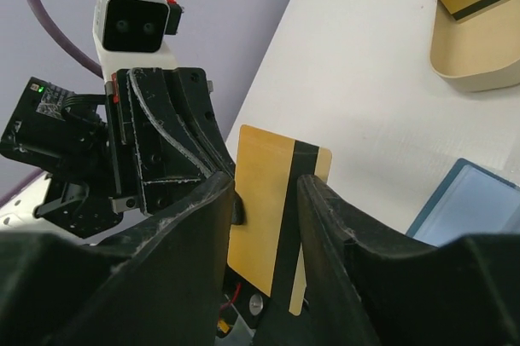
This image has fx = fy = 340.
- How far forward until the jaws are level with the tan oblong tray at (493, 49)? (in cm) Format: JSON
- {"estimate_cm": 21.6}
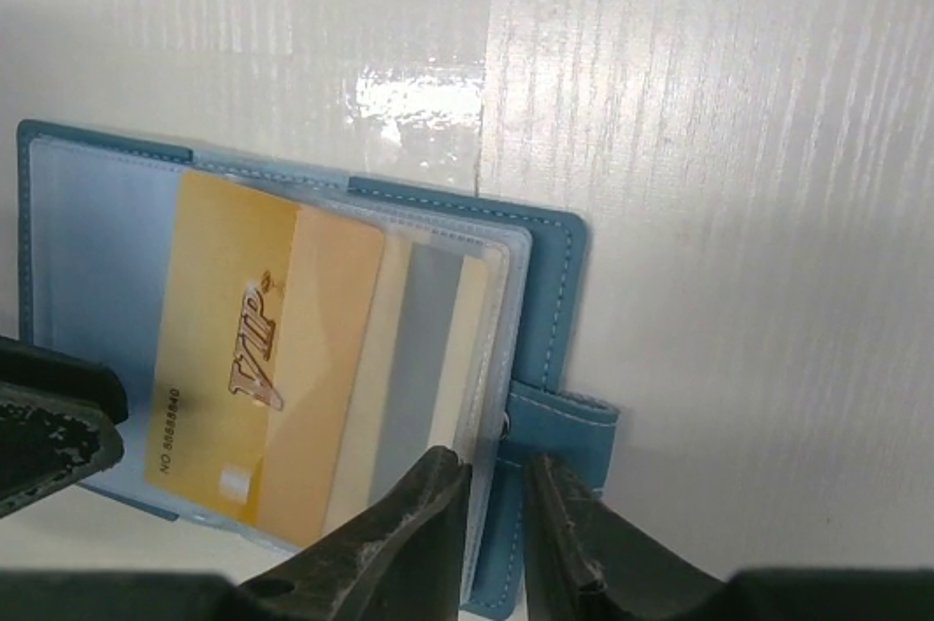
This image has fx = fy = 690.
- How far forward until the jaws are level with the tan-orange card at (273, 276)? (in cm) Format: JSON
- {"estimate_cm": 4.2}
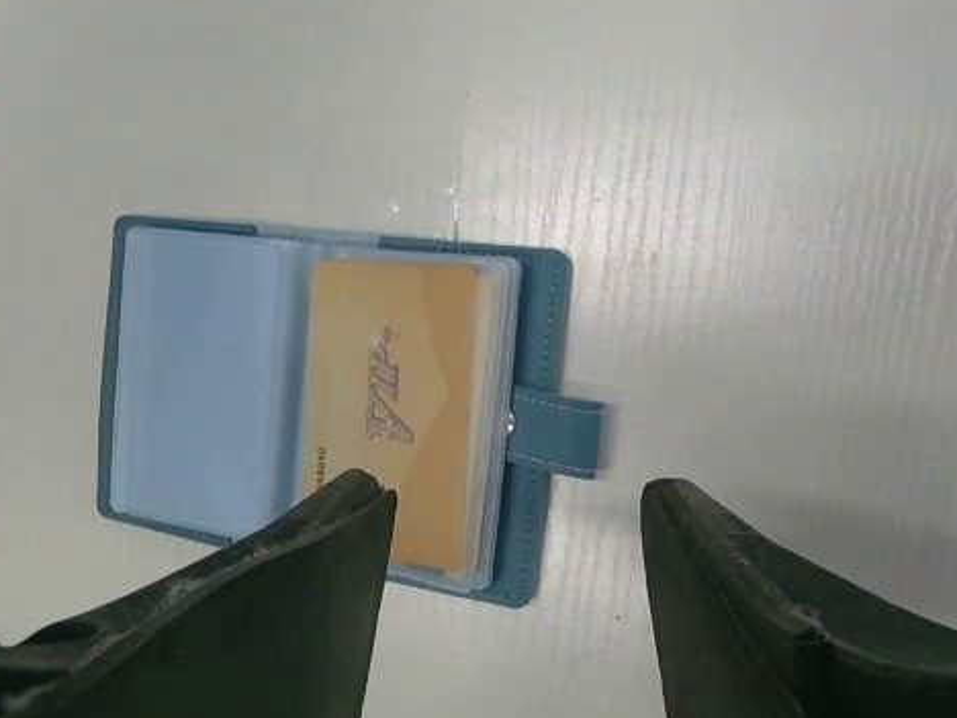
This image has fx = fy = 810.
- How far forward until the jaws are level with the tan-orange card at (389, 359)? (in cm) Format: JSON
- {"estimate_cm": 7.7}
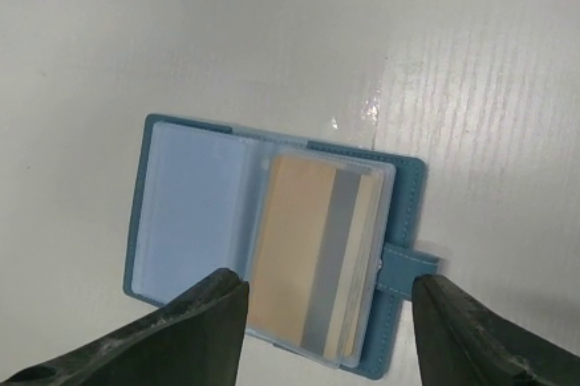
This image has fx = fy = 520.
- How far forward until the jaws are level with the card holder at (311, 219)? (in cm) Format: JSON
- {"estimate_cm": 7.5}
